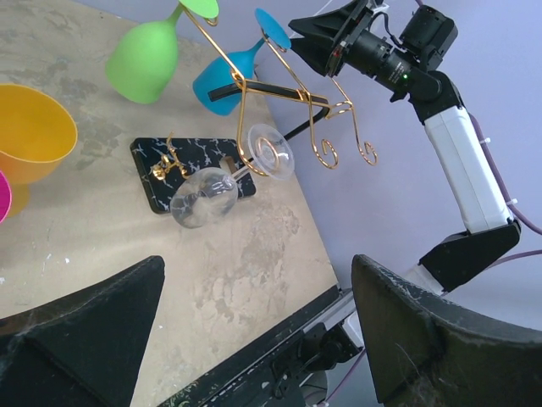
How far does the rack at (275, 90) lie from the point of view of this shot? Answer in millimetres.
448 mm

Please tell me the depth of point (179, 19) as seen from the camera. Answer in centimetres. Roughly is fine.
74 cm

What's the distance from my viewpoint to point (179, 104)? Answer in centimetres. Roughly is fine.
71 cm

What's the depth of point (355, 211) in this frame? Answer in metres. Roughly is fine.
0.88 m

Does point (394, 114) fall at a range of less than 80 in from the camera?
yes

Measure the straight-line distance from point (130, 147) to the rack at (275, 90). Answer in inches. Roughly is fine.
11 in

